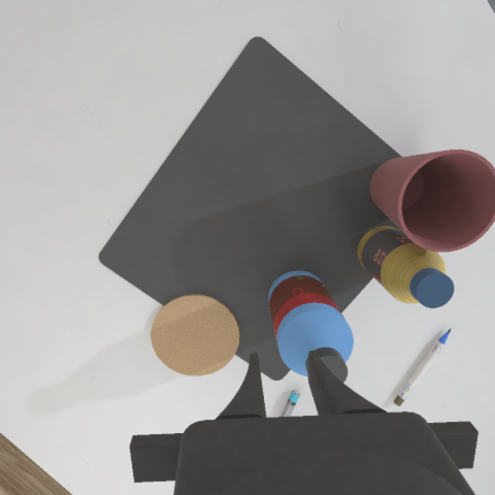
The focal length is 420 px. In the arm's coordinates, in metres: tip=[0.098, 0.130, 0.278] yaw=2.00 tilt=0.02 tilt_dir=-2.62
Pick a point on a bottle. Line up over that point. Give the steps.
Bottle: at (308, 324)
Spot straight below the gripper: (251, 230)
Gap right in the picture: about 0.040 m
Gap up in the picture: about -0.055 m
Picture right, in the arm's axes = (cos(yaw), sin(yaw)) = (cos(2.00), sin(2.00)) = (-0.416, 0.909)
Picture up, in the arm's axes = (-sin(yaw), cos(yaw)) = (-0.909, -0.416)
Move = gap right * picture right + gap up * picture up = 0.040 * (-0.416, 0.909) + (-0.055) * (-0.909, -0.416) = (0.033, 0.059) m
New position = tip + move = (0.098, 0.130) + (0.033, 0.059) = (0.131, 0.189) m
Length of the move = sqrt(0.033^2 + 0.059^2) = 0.068 m
Lined up already (within 0.02 m)? 0.068 >= 0.02, so no
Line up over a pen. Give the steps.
Pen: at (421, 369)
Spot straight below the gripper: (251, 230)
Gap right in the picture: about 0.189 m
Gap up in the picture: about -0.168 m
Picture right, in the arm's axes = (cos(yaw), sin(yaw)) = (cos(2.00), sin(2.00)) = (-0.416, 0.909)
Picture up, in the arm's axes = (-sin(yaw), cos(yaw)) = (-0.909, -0.416)
Move = gap right * picture right + gap up * picture up = 0.189 * (-0.416, 0.909) + (-0.168) * (-0.909, -0.416) = (0.074, 0.242) m
New position = tip + move = (0.098, 0.130) + (0.074, 0.242) = (0.172, 0.372) m
Length of the move = sqrt(0.074^2 + 0.242^2) = 0.253 m
Lined up already (within 0.02 m)? 0.253 >= 0.02, so no
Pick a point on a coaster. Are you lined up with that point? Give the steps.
Coaster: at (195, 335)
Spot straight below the gripper: (251, 230)
Gap right in the picture: about -0.065 m
Gap up in the picture: about -0.116 m
Picture right, in the arm's axes = (cos(yaw), sin(yaw)) = (cos(2.00), sin(2.00)) = (-0.416, 0.909)
Picture up, in the arm's axes = (-sin(yaw), cos(yaw)) = (-0.909, -0.416)
Move = gap right * picture right + gap up * picture up = -0.065 * (-0.416, 0.909) + (-0.116) * (-0.909, -0.416) = (0.132, -0.011) m
New position = tip + move = (0.098, 0.130) + (0.132, -0.011) = (0.230, 0.119) m
Length of the move = sqrt(0.132^2 + (-0.011)^2) = 0.132 m
Lined up (within 0.02 m)? 0.132 >= 0.02, so no
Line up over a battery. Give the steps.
Battery: at (291, 403)
Spot straight below the gripper: (251, 230)
Gap right in the picture: about 0.040 m
Gap up in the picture: about -0.205 m
Picture right, in the arm's axes = (cos(yaw), sin(yaw)) = (cos(2.00), sin(2.00)) = (-0.416, 0.909)
Picture up, in the arm's axes = (-sin(yaw), cos(yaw)) = (-0.909, -0.416)
Move = gap right * picture right + gap up * picture up = 0.040 * (-0.416, 0.909) + (-0.205) * (-0.909, -0.416) = (0.170, 0.122) m
New position = tip + move = (0.098, 0.130) + (0.170, 0.122) = (0.268, 0.252) m
Length of the move = sqrt(0.170^2 + 0.122^2) = 0.209 m
Lined up already (within 0.02 m)? 0.209 >= 0.02, so no
